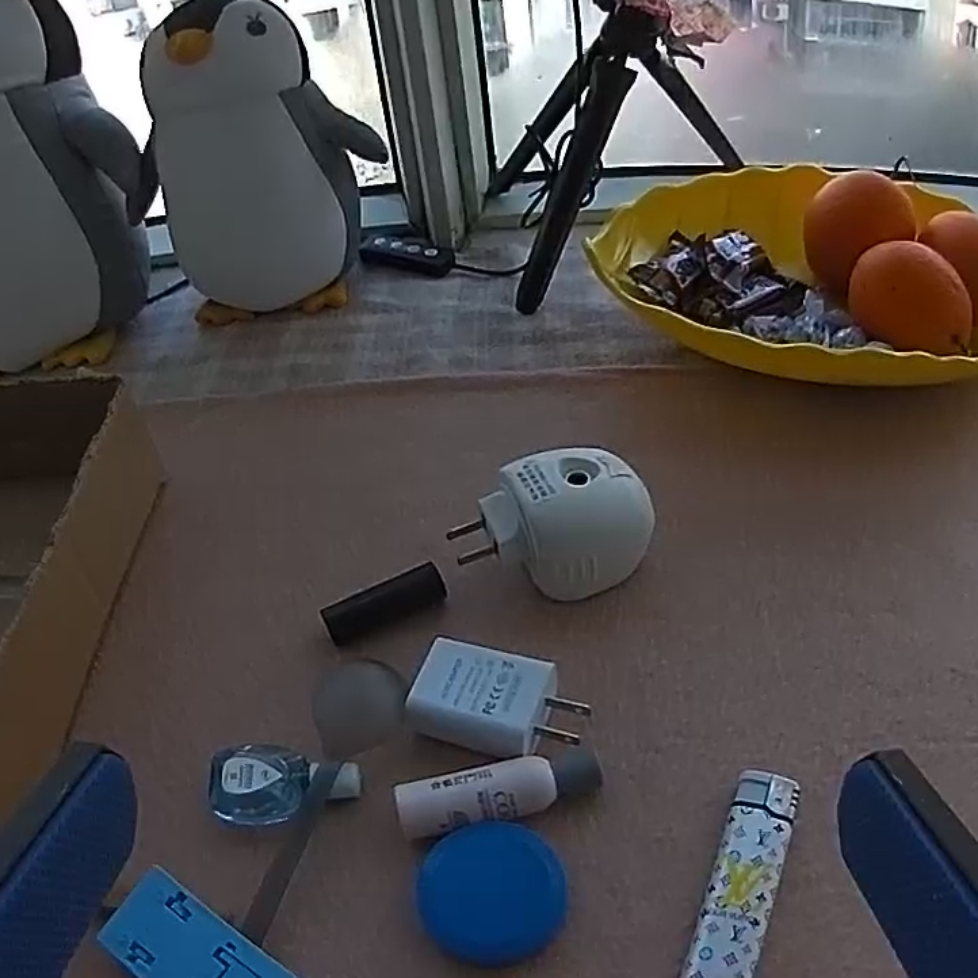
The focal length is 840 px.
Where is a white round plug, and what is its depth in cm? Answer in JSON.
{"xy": [575, 524], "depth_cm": 32.0}
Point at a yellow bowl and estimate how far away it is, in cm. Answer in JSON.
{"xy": [831, 363], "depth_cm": 37.5}
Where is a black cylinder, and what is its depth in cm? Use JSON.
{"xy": [384, 602], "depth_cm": 34.2}
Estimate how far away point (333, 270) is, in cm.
52.1
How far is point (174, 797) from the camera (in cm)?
30.0
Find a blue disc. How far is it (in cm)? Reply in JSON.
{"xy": [491, 891], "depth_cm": 25.3}
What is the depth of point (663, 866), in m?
0.265
